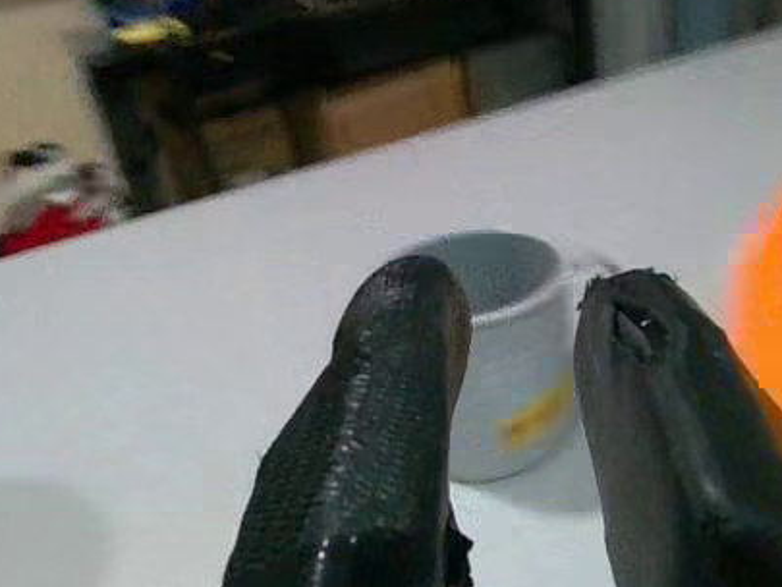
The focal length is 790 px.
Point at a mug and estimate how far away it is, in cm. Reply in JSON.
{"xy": [499, 340], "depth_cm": 29.5}
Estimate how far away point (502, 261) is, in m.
0.352
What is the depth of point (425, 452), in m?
0.064
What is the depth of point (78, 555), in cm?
33.1
